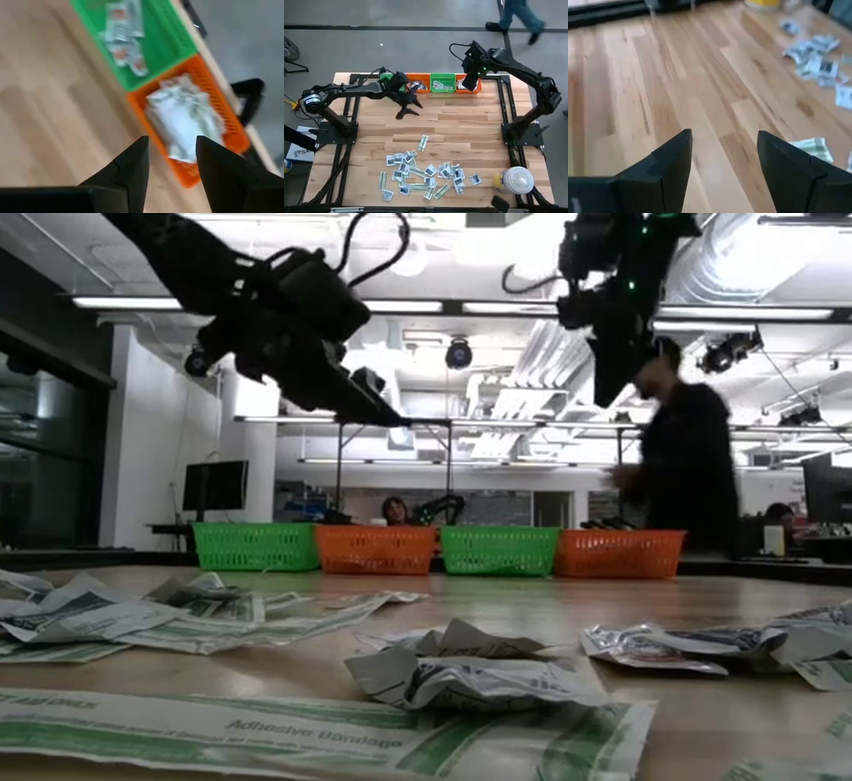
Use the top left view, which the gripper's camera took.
From the gripper's perspective, how far above or below its aim is the green basket near (159, 36)? Jog 54 mm up.
What depth does the camera see the green basket near (159, 36) at? Depth: 307 mm.
For the green basket near (159, 36), what's the left/right correction for the gripper? 7 mm left.
